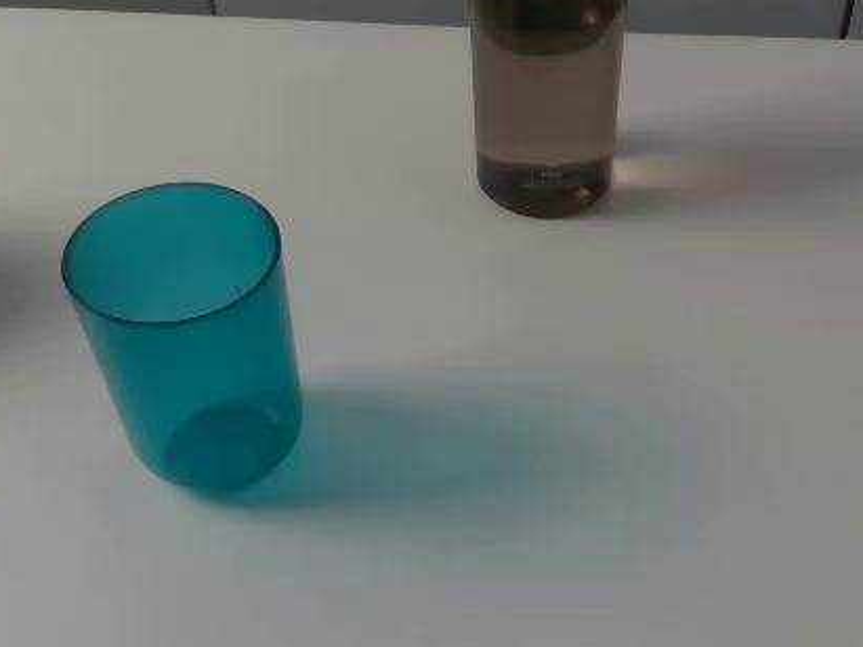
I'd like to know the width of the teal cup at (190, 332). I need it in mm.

63 millimeters

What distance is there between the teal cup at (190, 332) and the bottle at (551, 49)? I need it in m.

0.204 meters

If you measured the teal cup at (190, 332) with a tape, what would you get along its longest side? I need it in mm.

111 millimeters

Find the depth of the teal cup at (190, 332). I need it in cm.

39.4 centimeters

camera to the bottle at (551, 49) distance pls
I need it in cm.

51.2 centimeters

